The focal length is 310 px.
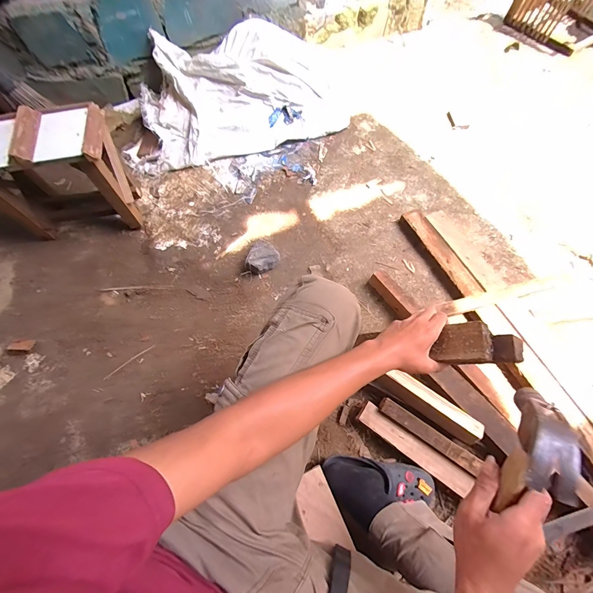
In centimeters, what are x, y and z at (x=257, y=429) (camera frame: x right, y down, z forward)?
(-4.2, 14.4, 33.4)

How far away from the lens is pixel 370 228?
1022 mm

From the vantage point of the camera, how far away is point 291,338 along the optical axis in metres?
0.454

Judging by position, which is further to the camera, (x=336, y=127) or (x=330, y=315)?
(x=336, y=127)

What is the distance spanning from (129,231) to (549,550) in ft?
4.722

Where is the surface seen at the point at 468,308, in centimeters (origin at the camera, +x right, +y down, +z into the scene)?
(47.7, 3.2, 85.4)

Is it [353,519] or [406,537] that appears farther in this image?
[353,519]

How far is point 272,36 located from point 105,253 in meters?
1.056

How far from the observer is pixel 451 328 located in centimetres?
47.8

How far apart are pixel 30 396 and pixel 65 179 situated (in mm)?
742

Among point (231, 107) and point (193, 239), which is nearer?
point (193, 239)

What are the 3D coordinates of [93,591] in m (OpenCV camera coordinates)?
(-0.128, 0.185, 0.194)

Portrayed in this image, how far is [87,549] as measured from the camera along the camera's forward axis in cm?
19.1

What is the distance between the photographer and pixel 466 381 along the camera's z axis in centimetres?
77.3

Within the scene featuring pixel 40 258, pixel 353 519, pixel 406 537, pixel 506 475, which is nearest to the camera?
pixel 506 475

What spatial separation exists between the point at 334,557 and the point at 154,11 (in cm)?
167.7

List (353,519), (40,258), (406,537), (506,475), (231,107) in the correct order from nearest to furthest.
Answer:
(506,475) → (406,537) → (353,519) → (40,258) → (231,107)

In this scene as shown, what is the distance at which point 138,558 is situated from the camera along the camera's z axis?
0.222 meters

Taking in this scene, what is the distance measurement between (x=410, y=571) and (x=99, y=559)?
50.6 centimetres

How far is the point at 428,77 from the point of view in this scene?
1332mm

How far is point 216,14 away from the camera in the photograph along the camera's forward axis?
1.188 metres

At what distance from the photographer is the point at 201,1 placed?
45.28 inches

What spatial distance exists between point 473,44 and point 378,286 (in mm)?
1398
